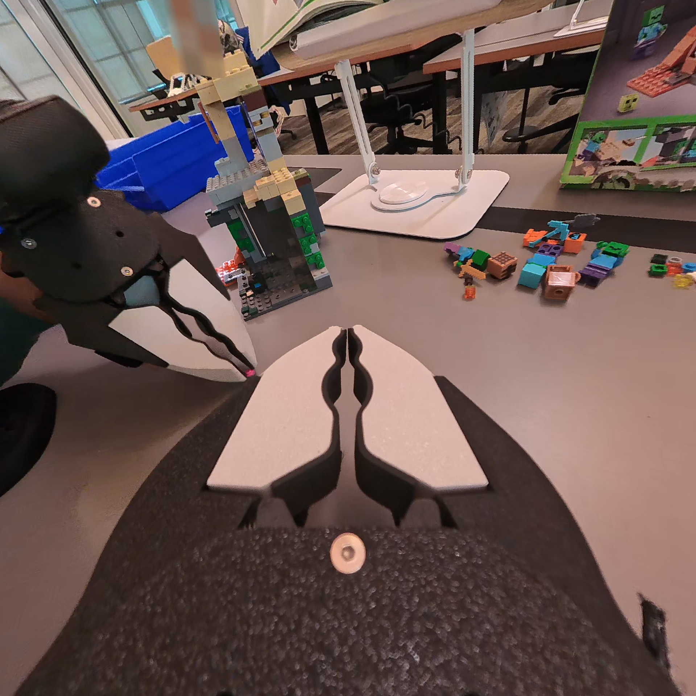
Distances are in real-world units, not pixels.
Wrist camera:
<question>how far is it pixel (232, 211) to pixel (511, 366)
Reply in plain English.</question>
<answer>roughly 305mm</answer>
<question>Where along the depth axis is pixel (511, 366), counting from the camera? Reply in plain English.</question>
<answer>The camera is 194mm from pixel (511, 366).</answer>
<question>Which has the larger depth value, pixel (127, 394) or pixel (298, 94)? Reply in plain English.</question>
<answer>The more distant is pixel (298, 94).</answer>
